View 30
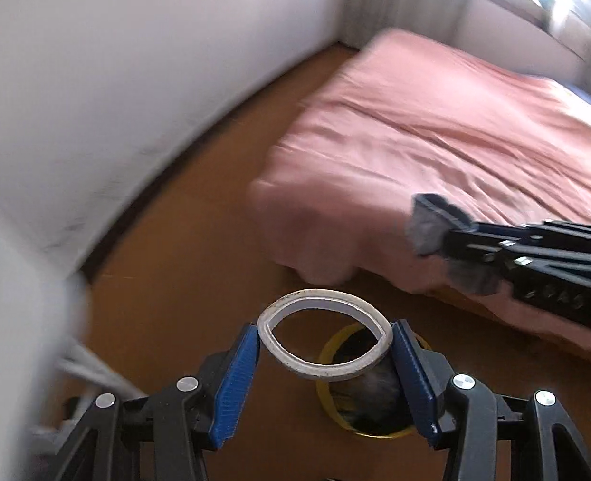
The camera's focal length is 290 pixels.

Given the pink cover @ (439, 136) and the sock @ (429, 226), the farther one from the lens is the pink cover.
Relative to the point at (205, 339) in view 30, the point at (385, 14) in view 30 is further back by 121.4 centimeters.
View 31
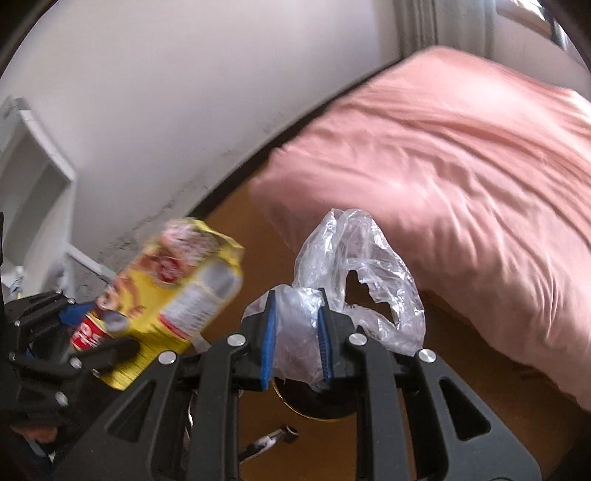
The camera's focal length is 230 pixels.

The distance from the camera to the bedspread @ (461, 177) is 36.2 centimeters.
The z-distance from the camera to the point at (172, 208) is 92.4 centimeters.
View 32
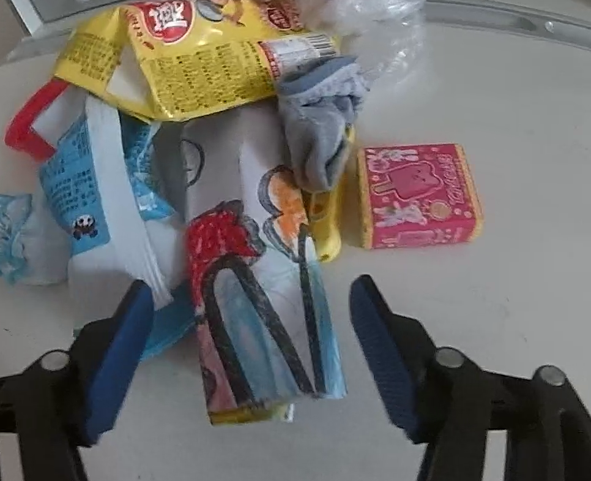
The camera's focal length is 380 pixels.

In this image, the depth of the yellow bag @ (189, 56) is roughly 14.4 centimeters.
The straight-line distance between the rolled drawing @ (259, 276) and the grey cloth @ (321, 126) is 6.4 centimeters.
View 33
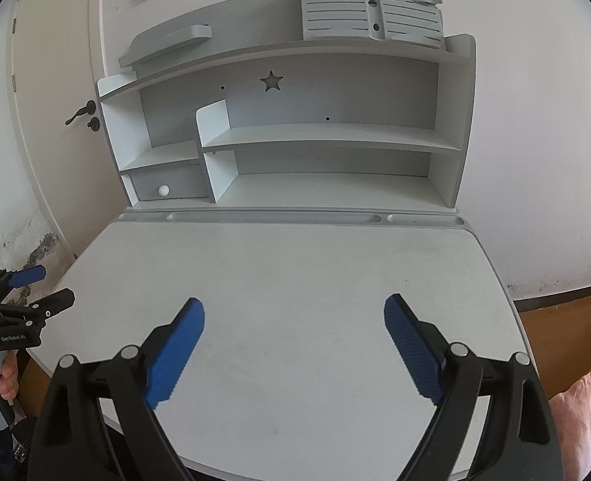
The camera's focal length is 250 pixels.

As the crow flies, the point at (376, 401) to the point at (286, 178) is 48.0 centimeters.
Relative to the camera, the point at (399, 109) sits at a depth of 44.7 centimeters.
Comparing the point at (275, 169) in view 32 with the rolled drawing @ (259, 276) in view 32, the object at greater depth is the point at (275, 169) in view 32.
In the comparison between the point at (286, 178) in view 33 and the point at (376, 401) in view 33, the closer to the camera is the point at (376, 401) in view 33.
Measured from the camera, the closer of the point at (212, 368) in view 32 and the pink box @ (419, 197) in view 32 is the point at (212, 368) in view 32.
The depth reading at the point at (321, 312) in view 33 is 27.7 centimeters.
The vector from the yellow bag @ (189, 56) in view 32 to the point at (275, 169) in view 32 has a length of 6.4 centimeters.
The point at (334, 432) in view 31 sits 49.7 centimeters from the camera.
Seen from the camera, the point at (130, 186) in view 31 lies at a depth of 71.6 centimeters.
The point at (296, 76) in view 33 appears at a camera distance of 44.0 centimeters.
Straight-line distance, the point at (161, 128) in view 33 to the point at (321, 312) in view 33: 59.7 centimeters.
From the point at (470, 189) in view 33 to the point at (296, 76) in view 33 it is 52.9 centimeters.
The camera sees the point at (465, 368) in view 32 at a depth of 7.5 centimeters.
